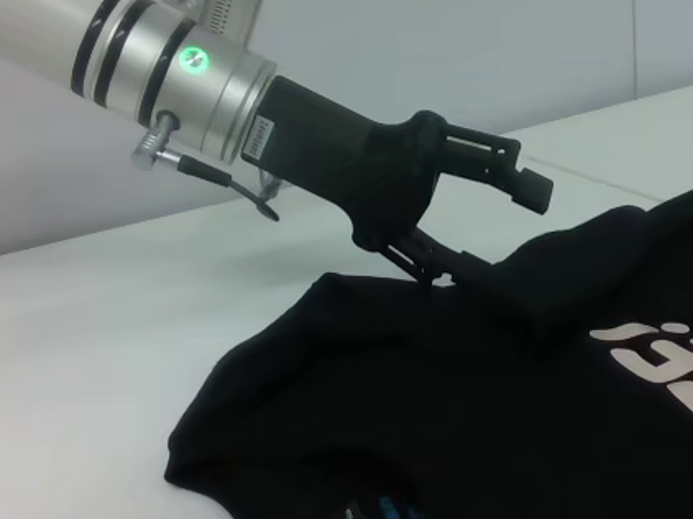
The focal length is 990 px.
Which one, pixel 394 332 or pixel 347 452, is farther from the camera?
pixel 394 332

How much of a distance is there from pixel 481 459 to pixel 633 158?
440mm

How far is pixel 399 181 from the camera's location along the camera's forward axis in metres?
0.507

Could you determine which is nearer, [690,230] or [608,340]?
[608,340]

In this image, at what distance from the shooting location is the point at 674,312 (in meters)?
0.493

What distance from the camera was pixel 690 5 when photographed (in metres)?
0.941

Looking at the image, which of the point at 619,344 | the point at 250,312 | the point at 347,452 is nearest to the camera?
the point at 347,452

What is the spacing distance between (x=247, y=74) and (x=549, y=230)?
24.0cm

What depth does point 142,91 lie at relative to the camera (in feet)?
1.603

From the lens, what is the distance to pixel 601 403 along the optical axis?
0.422 metres

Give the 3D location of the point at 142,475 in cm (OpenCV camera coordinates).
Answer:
(-8.5, 9.0, 42.6)

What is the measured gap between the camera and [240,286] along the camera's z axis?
618 millimetres

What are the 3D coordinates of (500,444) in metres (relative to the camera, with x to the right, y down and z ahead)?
(0.062, 0.075, 0.402)

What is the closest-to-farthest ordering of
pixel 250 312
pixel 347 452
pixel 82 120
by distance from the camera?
1. pixel 347 452
2. pixel 250 312
3. pixel 82 120

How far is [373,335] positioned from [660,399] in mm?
148

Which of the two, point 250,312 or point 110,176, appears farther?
point 110,176

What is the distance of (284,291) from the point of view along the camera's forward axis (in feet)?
1.977

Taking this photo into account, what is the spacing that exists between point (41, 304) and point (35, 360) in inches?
3.39

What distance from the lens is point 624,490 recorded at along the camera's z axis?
364 millimetres

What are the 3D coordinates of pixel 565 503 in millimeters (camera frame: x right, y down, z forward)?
(79, 88, 360)

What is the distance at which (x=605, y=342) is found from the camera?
1.549 feet

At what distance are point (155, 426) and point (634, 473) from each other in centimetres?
21.7

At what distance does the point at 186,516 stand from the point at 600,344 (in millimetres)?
207
